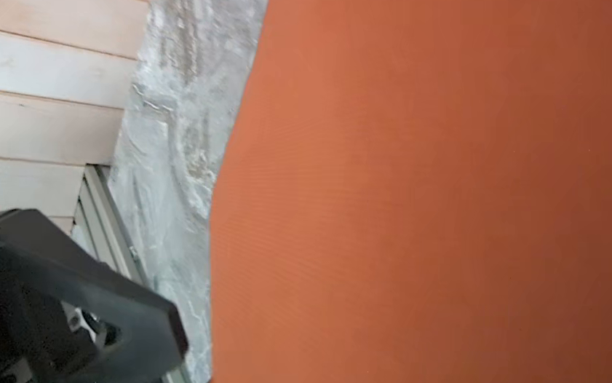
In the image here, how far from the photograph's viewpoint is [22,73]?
53.9 cm

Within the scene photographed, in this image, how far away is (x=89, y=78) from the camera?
0.57 meters

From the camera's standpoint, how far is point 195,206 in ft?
1.23

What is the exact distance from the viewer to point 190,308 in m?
0.37

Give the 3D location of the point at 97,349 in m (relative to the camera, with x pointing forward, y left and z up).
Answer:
(0.161, 0.063, -0.043)

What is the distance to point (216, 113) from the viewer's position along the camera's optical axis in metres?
0.36

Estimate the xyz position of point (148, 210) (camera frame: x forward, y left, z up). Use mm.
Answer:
(456, 142, -12)

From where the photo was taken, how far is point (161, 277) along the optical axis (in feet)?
1.37

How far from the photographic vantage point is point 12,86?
54.0cm

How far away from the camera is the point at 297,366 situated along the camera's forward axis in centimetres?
6.7

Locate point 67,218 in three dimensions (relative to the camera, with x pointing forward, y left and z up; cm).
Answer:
(64.8, 30.4, -2.8)

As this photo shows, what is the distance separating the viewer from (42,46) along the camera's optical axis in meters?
0.54
